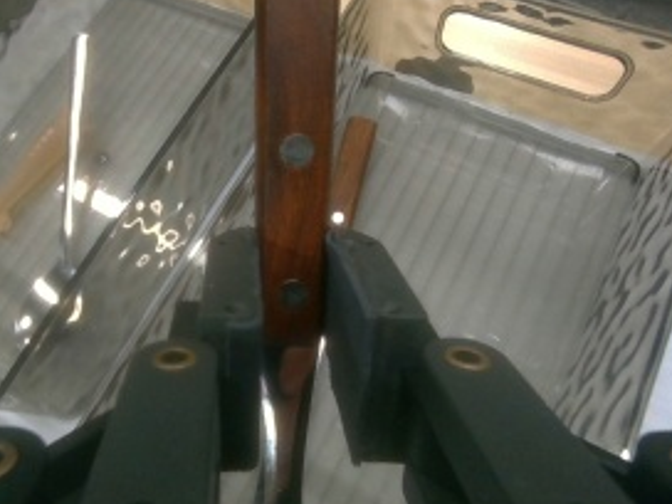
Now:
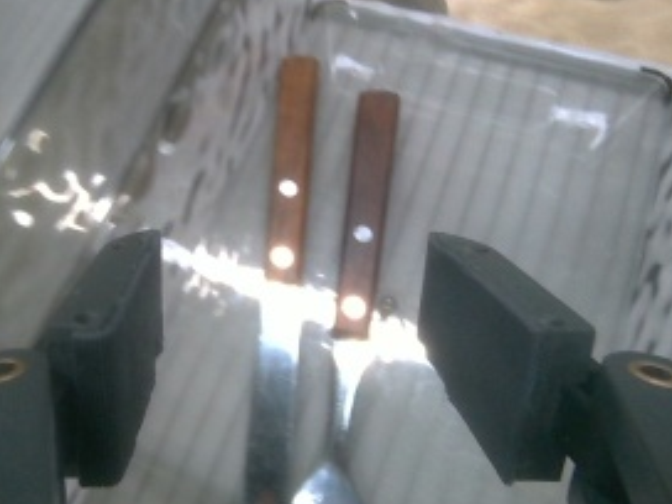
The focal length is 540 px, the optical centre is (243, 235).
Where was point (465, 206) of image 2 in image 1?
[470, 242]
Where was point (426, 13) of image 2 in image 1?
[455, 91]
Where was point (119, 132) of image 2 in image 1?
[215, 160]
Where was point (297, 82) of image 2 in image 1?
[356, 137]
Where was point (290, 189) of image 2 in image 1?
[339, 218]
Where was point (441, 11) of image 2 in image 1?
[467, 91]
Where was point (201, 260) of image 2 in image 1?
hidden
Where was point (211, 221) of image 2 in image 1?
hidden
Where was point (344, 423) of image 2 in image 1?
hidden
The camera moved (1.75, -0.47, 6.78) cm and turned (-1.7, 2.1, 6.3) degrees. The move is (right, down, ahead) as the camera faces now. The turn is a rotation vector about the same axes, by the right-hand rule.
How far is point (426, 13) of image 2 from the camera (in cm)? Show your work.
Match in image 1: (455, 91)
Lens distortion: small
With the camera's turn undone = (455, 91) rotated by (1.7, -2.1, -6.3) degrees = (417, 54)
Parallax in y = 54 - 13 = 41 px
Pixels from centre = 54 - 235 = -181 px
Depth = (focal length · move down - pixels from centre · move ahead) / parallax = (540 · (-0.47) - (-181) · 6.78) / 41 = (-253.8 - (-1227.18)) / 41 = 973.38 / 41 = 23.7 cm
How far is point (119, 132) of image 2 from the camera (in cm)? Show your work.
Match in image 1: (215, 160)
Lens distortion: small
With the camera's turn undone = (215, 160) rotated by (1.7, -2.1, -6.3) degrees = (186, 148)
Parallax in x = 186 - 119 = 67 px
Pixels from centre = 186 - 243 = -57 px
Depth = (focal length · move right - pixels from centre · move ahead) / parallax = (540 · 1.75 - (-57) · 6.78) / 67 = (945 - (-386.46)) / 67 = 1331.46 / 67 = 19.9 cm
